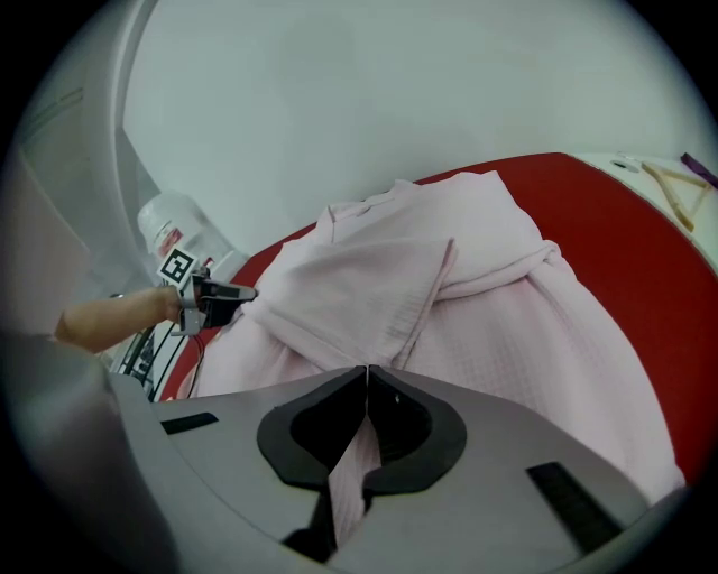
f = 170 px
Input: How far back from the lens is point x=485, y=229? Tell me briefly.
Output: I'd say 13.3 cm.
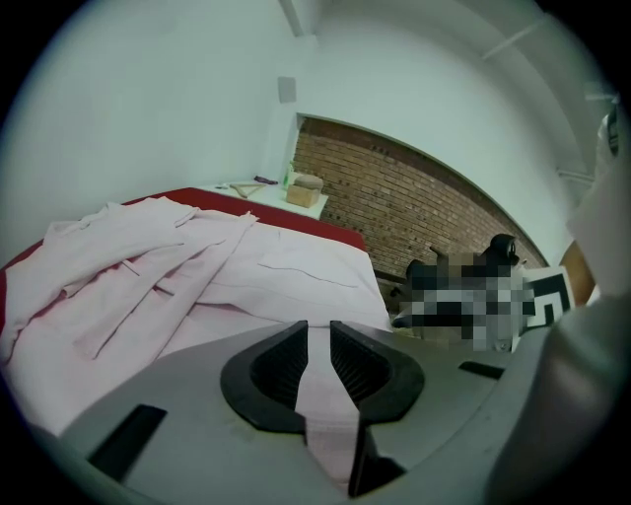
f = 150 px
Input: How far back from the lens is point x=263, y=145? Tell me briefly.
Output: I'd say 101.6 cm.
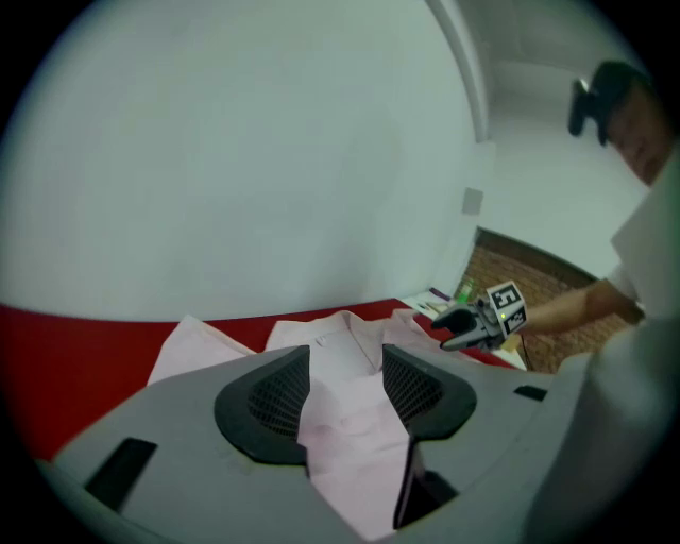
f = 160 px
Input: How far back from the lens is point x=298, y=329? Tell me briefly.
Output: I'd say 27.5 cm.
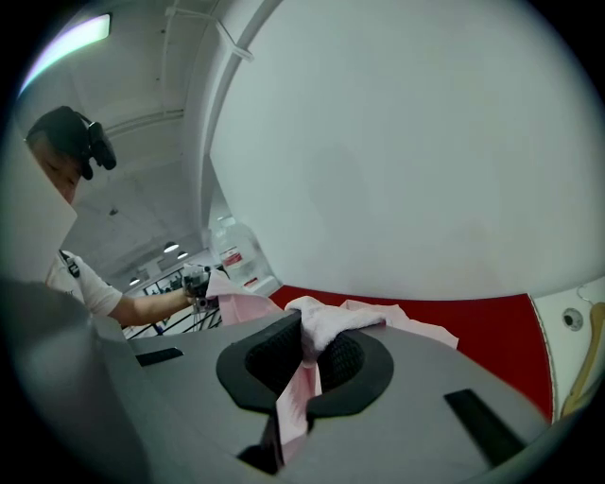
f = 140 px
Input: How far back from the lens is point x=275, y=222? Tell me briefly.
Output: I'd say 69.9 cm.
